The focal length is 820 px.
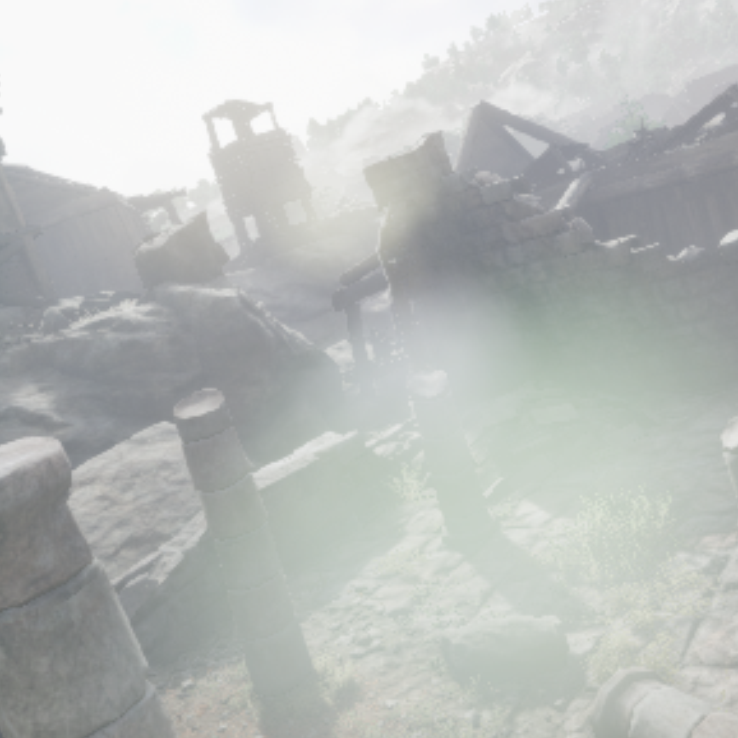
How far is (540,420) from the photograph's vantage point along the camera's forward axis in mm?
13198

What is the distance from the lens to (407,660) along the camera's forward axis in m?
8.83

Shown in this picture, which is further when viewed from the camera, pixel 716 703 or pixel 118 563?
pixel 118 563

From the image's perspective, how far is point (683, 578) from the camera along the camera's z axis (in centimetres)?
838

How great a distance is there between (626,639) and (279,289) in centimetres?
3199

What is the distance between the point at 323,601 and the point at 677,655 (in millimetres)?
4801

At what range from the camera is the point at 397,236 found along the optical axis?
15.3 m

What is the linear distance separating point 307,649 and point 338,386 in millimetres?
14044

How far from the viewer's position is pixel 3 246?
26358mm

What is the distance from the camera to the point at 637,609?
27.2ft

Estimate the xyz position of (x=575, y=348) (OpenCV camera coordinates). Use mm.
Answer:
(3854, -461, 15176)

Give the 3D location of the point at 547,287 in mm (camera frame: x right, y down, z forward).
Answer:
(3337, -1594, 15074)

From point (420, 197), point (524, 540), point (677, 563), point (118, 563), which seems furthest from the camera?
point (420, 197)

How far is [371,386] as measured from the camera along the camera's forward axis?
23.4 meters

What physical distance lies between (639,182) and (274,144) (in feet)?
102

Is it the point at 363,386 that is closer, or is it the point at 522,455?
the point at 522,455

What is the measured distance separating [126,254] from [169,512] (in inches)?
1169

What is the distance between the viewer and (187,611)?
1076 cm

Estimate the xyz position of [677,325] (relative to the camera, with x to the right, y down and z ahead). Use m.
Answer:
(5.33, -0.82, 13.99)

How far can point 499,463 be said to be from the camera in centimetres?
1279

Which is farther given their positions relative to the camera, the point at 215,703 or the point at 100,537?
the point at 100,537

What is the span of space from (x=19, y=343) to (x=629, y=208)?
50.6 feet

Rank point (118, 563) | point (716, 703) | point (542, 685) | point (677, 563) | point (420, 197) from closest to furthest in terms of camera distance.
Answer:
point (716, 703)
point (542, 685)
point (677, 563)
point (118, 563)
point (420, 197)
